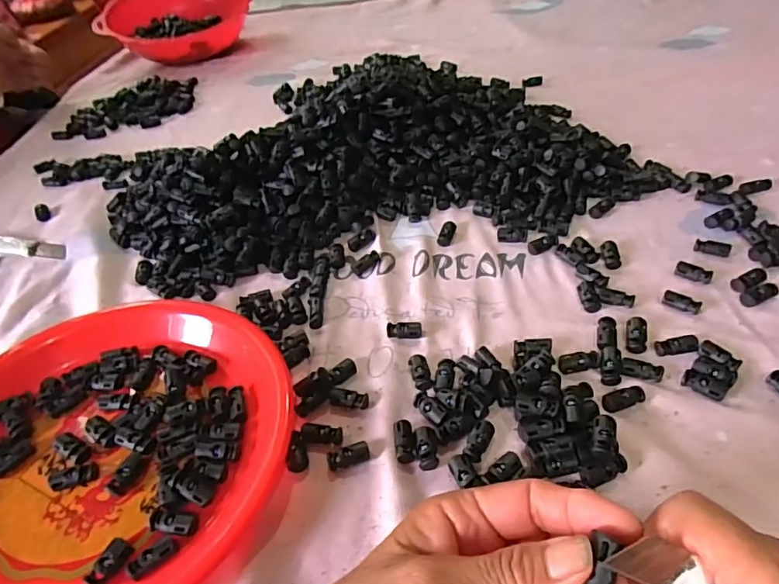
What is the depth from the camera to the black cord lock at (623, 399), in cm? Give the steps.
Edge pixels: (602, 406), (644, 391)
True span across the view ~ 3.0 cm
Apparent span = sqrt((644 - 602)**2 + (406 - 391)**2) = 45 px
Focal length ~ 520 px
Depth = focal length * true span / apparent span = 520 * 3.0 / 45 = 34.7 cm
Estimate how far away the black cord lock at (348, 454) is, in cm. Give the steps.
Edge pixels: (327, 462), (369, 450)
True span across the view ~ 2.9 cm
Apparent span = sqrt((369 - 327)**2 + (462 - 450)**2) = 44 px
Depth = focal length * true span / apparent span = 520 * 2.9 / 44 = 34.3 cm
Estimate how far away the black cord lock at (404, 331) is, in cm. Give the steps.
Edge pixels: (386, 330), (422, 330)
True span across the view ~ 2.9 cm
Apparent span = 422 - 386 = 36 px
Depth = focal length * true span / apparent span = 520 * 2.9 / 36 = 41.9 cm
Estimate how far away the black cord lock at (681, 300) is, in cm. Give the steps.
Edge pixels: (662, 296), (700, 309)
True span across the view ~ 3.2 cm
Apparent span = sqrt((700 - 662)**2 + (309 - 296)**2) = 40 px
Depth = focal length * true span / apparent span = 520 * 3.2 / 40 = 41.6 cm
